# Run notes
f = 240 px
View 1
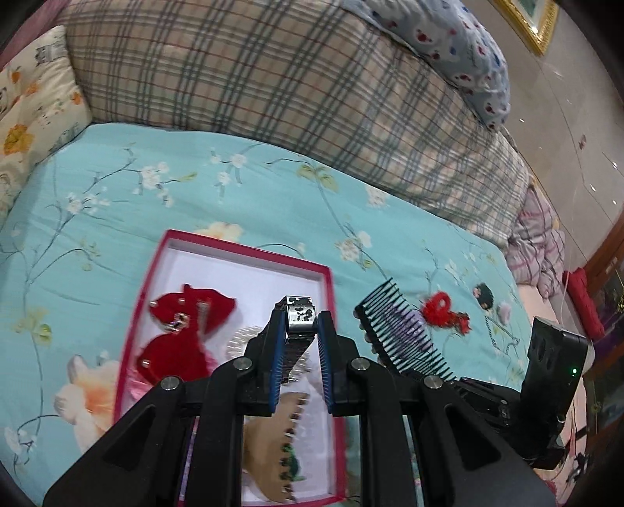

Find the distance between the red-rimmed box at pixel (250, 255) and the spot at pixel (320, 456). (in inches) It comes to 9.7 in.
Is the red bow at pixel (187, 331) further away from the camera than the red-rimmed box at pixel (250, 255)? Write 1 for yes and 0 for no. 0
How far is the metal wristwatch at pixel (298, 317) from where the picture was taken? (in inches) Estimated at 4.7 in.
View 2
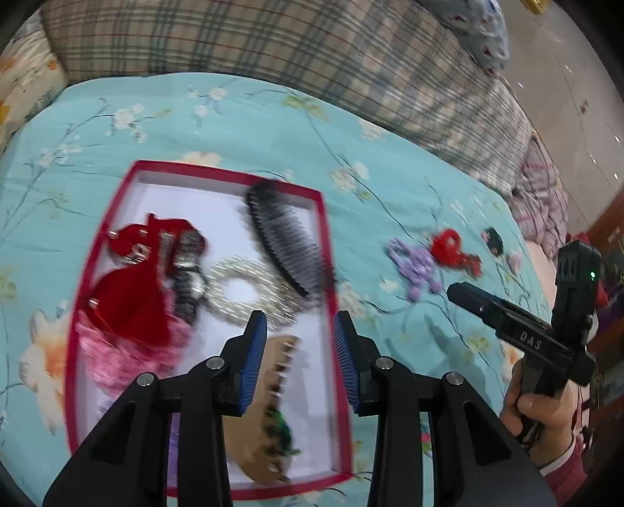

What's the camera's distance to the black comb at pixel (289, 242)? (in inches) It's roughly 8.9 in from the lens.
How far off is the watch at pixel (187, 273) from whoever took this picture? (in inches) I'd estimate 7.0 in.
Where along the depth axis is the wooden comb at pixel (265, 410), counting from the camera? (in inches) Depth: 5.0 in.
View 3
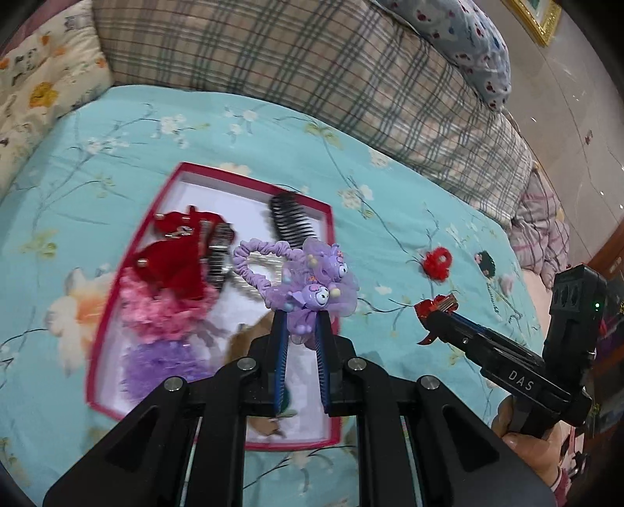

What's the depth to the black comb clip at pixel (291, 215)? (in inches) It's about 11.7 in away.
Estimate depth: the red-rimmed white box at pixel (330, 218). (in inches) Maybe 12.3 in.
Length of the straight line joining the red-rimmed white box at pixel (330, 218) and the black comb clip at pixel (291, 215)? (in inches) It's about 2.1 in.
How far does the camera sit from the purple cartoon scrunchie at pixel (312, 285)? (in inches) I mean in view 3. About 5.0 in from the camera.
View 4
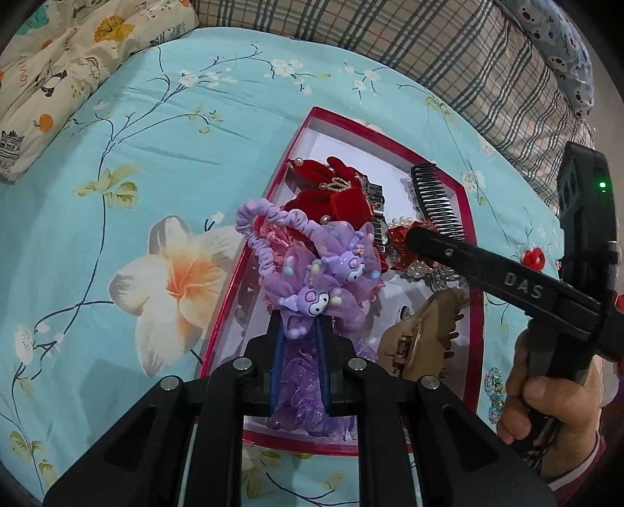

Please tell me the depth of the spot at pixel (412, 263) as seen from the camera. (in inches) 7.3 in.
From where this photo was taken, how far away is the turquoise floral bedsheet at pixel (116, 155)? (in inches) The depth is 6.4 in.
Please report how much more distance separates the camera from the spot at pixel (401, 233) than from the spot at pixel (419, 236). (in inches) The spot at pixel (401, 233) is farther by 1.2 in.
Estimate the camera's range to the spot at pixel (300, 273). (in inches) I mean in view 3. The spot at pixel (300, 273) sits about 5.2 in away.
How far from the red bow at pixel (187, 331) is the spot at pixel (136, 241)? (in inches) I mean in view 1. Around 5.6 in, point to point.
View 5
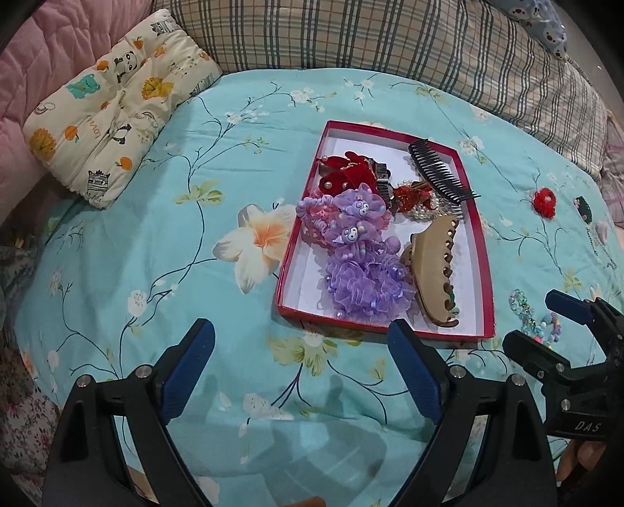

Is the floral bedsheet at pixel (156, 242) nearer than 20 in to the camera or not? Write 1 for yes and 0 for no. 1
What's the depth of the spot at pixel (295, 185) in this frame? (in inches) The camera is 11.4 in from the spot at pixel (295, 185).
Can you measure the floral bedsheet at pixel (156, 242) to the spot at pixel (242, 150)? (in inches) approx 7.1 in
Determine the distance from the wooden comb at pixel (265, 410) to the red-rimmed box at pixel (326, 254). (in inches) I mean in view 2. Estimated: 5.8 in.
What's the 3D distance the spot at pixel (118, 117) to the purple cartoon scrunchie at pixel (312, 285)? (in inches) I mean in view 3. I'd say 16.4 in.
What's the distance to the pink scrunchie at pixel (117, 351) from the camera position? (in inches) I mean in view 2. Around 4.2 in.
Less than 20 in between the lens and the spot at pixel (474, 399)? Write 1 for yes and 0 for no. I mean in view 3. 1
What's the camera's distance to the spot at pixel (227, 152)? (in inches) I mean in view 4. The depth is 7.7 in.
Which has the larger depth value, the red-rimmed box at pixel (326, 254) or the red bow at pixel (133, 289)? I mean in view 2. I think the red-rimmed box.
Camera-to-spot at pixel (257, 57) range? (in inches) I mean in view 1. Depth: 10.7 in.
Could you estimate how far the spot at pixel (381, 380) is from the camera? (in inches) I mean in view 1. It's roughly 2.7 in from the lens.
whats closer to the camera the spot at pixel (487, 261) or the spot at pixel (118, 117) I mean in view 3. The spot at pixel (118, 117), it seems.
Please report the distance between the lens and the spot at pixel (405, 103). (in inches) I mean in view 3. The spot at pixel (405, 103) sits about 16.3 in away.
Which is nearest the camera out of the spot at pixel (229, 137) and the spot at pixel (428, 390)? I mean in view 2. Looks like the spot at pixel (428, 390).
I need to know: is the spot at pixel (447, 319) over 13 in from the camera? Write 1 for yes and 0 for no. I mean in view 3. 0
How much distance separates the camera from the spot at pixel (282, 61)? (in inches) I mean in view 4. The spot at pixel (282, 61) sits about 10.1 in away.
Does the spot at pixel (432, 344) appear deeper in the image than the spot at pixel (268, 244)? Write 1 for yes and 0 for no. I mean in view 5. 0
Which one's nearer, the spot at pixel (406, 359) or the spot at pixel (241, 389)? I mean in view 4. the spot at pixel (241, 389)
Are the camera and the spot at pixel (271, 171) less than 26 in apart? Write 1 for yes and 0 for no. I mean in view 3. 1
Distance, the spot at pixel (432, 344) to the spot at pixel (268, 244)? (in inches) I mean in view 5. About 7.5 in.
